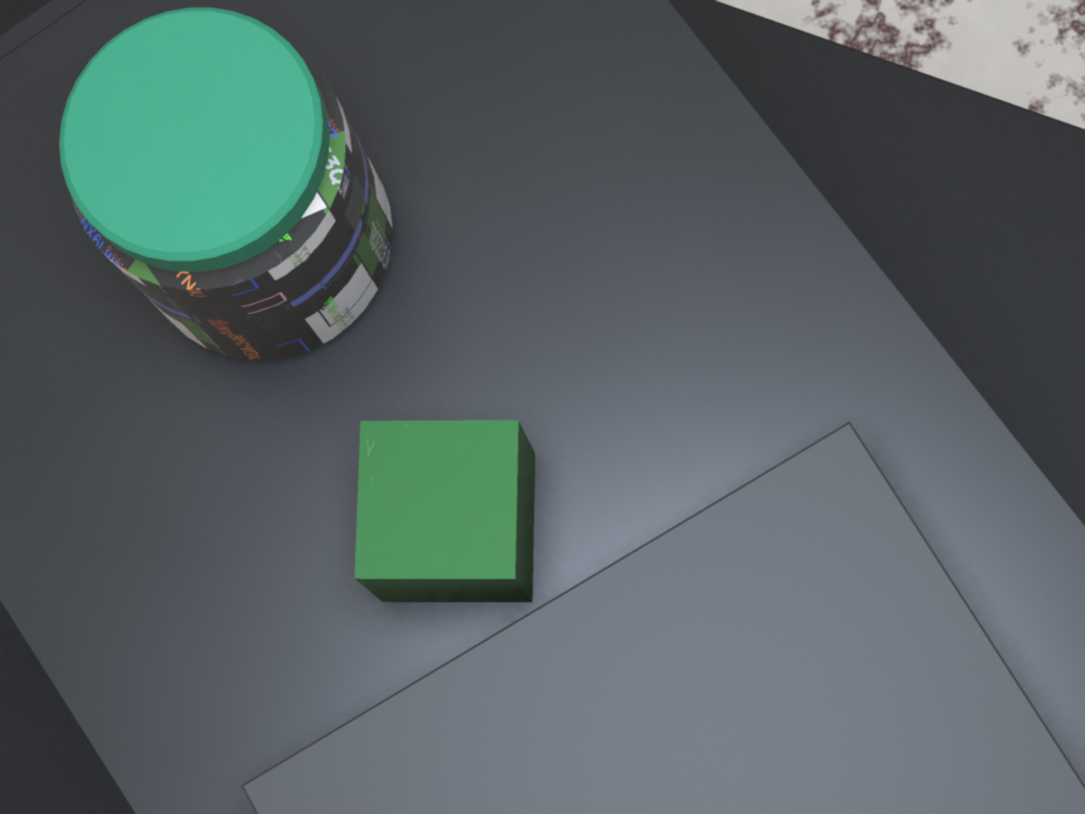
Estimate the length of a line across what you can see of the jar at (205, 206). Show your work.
Real size: about 8.5 cm
Edges: (131, 281), (328, 83)
Apparent size = sqrt((328 - 131)^2 + (281 - 83)^2) = 279 px
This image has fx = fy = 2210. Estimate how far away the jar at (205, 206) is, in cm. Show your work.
Depth = focal length * real size / apparent size = 2210 * 8.5 / 279 = 67.3 cm
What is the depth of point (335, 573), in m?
0.735
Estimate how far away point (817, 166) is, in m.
1.069
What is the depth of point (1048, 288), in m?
1.044
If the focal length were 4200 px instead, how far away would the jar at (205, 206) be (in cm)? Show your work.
Depth = focal length * real size / apparent size = 4200 * 8.5 / 279 = 128.0 cm
